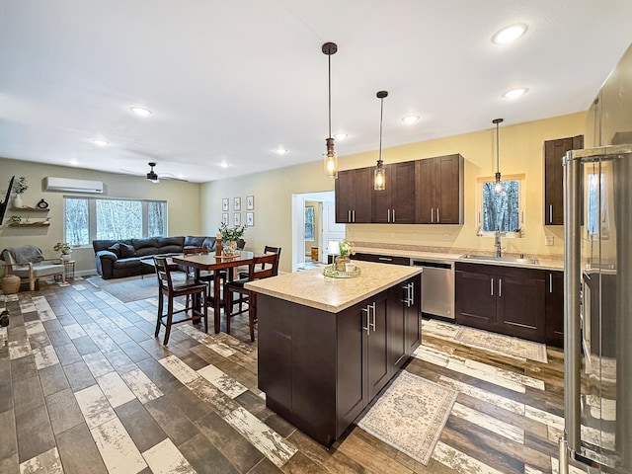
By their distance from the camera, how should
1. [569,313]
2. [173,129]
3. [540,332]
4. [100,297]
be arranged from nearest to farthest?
[569,313], [540,332], [173,129], [100,297]

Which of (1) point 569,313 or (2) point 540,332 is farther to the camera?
(2) point 540,332

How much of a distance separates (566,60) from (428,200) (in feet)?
6.76

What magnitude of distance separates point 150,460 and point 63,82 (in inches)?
131

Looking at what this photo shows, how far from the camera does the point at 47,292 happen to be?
17.7 ft

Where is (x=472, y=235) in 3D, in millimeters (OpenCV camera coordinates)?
(2328, -22, 4113)

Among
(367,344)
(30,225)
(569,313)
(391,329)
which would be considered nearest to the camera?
(569,313)

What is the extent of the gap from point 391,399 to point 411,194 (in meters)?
2.91

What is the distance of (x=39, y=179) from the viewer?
250 inches

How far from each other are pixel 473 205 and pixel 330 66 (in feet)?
9.75

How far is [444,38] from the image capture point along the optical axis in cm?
203

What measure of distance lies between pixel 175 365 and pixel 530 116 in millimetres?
5001

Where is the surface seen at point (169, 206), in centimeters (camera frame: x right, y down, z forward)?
(-463, -95, 873)

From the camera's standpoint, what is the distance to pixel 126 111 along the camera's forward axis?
3379 millimetres

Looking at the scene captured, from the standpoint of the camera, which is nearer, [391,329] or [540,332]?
[391,329]

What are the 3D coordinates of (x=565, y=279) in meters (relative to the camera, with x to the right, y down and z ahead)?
(0.75, 0.13, 0.83)

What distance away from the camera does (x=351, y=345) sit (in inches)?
71.8

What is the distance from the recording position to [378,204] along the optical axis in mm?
4582

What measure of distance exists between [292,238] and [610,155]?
6.12 metres

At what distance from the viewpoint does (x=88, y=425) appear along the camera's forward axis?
6.42 feet

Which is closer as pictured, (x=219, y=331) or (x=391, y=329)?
(x=391, y=329)

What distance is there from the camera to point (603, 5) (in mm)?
1702

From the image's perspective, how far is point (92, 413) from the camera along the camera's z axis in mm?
2072
